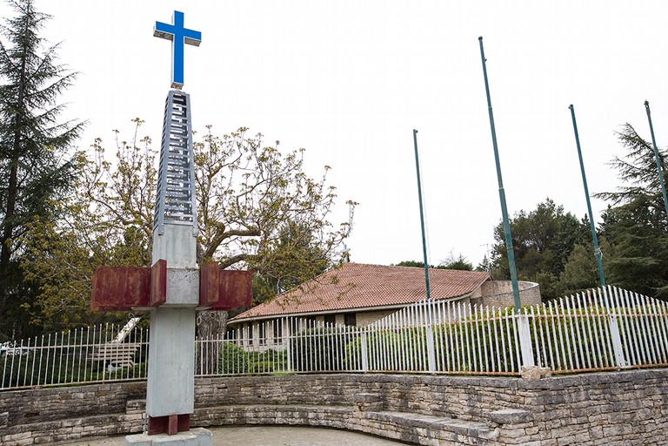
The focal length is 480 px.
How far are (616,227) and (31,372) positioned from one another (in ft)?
78.8

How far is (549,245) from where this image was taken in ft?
150

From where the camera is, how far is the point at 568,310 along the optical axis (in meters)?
7.96

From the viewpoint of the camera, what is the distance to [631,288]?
70.3 ft

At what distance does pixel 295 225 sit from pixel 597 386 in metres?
8.69

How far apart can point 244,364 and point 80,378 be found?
4109 millimetres

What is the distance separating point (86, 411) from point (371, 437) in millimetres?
6716

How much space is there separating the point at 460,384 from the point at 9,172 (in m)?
17.4

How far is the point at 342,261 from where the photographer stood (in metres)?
13.9

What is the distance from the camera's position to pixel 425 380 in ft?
30.5

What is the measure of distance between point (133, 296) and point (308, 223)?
8663 millimetres

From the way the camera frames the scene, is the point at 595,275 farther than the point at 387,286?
Yes

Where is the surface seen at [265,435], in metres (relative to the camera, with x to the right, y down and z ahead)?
(-1.46, 4.54, 10.24)

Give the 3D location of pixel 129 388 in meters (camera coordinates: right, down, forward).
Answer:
(-5.02, 4.04, 11.75)

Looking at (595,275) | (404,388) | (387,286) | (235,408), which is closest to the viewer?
(404,388)

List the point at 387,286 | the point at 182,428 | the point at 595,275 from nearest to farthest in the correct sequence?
the point at 182,428 → the point at 387,286 → the point at 595,275

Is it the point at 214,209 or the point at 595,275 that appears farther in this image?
the point at 595,275

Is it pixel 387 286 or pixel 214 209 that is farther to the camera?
pixel 387 286

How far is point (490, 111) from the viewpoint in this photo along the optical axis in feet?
32.2

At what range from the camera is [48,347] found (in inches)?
441

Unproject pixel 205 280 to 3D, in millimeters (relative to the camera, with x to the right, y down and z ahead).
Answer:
(-1505, 679, 5629)

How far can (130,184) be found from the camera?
13.0 m

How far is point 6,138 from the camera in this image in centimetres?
1747
